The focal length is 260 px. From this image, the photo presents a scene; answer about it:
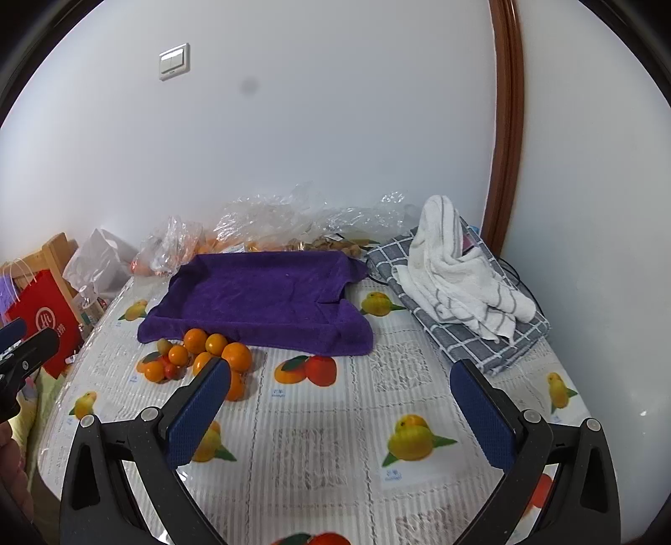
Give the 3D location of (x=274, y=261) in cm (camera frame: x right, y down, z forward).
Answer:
(-13.2, -4.9, 50.8)

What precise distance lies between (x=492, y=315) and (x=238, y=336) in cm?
37.3

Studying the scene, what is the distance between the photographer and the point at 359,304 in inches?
17.02

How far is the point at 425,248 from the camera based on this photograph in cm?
41.3

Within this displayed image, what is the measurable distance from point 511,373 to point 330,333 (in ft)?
0.89

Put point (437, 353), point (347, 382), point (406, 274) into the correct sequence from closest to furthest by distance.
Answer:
1. point (347, 382)
2. point (437, 353)
3. point (406, 274)

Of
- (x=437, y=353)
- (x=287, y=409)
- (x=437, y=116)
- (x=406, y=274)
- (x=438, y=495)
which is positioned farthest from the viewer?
(x=437, y=116)

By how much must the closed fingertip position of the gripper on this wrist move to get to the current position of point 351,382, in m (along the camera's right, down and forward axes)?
(0.013, 0.087, 0.182)

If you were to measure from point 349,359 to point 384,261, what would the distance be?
20.8cm

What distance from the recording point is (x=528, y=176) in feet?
1.45

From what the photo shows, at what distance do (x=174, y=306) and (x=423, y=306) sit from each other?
42.6 cm

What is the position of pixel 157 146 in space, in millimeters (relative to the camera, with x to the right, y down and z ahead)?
(-463, -352, 458)

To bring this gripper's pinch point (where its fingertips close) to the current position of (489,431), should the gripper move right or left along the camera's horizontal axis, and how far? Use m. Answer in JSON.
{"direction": "right", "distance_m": 0.050}

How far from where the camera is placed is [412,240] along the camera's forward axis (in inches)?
19.54

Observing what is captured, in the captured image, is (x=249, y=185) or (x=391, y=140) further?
(x=249, y=185)

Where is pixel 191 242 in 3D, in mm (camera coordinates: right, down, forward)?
(-340, -99, 513)

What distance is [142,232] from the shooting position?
592 millimetres

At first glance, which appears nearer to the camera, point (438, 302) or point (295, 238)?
point (438, 302)

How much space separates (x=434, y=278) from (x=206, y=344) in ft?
1.17

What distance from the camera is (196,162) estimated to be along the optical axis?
1.642 ft

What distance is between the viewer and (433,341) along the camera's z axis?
353 millimetres

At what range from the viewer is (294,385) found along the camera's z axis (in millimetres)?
307

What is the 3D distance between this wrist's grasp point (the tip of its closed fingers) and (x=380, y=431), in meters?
0.18

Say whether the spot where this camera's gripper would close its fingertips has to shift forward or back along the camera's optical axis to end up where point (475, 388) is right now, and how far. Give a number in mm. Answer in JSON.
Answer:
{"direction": "back", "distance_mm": 47}

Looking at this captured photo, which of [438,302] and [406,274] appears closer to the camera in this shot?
[438,302]

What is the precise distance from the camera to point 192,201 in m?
0.56

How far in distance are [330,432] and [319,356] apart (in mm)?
113
